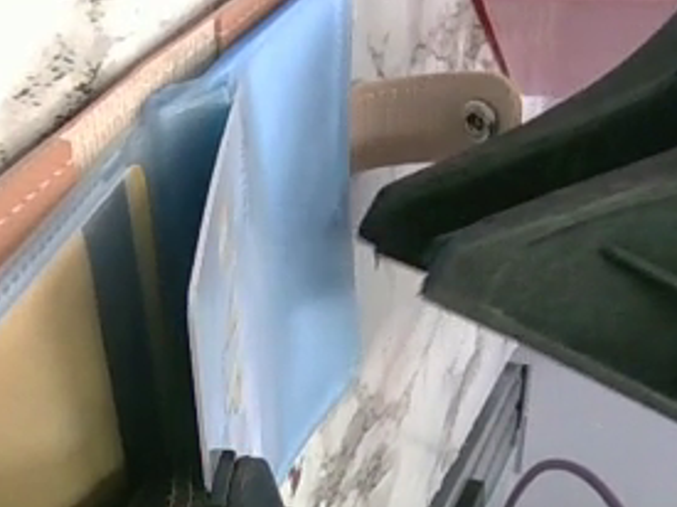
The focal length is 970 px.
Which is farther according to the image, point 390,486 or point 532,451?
point 532,451

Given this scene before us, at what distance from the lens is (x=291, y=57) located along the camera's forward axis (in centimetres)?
17.0

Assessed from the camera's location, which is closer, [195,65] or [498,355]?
[195,65]

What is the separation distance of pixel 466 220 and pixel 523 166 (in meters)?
0.016

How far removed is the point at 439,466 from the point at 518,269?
29.4 cm

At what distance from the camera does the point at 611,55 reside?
1.376ft

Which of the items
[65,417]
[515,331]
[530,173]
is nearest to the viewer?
[65,417]

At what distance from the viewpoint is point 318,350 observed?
0.682ft

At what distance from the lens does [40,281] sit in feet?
0.350

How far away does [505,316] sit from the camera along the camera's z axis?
0.184m

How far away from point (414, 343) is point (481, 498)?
0.250 meters

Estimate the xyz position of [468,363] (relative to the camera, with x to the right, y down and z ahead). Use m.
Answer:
(0.067, 0.057, 0.502)

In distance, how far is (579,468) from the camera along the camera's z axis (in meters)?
0.771

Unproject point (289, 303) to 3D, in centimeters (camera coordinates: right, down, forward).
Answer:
(-1.0, 1.0, 18.8)

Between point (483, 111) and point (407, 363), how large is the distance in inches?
6.19

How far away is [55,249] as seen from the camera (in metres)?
0.109

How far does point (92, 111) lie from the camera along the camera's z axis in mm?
120

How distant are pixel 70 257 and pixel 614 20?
311 millimetres

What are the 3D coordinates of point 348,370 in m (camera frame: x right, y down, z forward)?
(0.002, 0.028, 0.228)

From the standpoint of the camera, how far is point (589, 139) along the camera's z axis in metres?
0.216

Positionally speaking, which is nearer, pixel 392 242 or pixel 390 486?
pixel 392 242

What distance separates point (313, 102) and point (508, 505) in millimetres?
643

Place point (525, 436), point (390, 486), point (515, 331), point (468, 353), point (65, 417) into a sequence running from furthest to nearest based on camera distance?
point (525, 436), point (468, 353), point (390, 486), point (515, 331), point (65, 417)
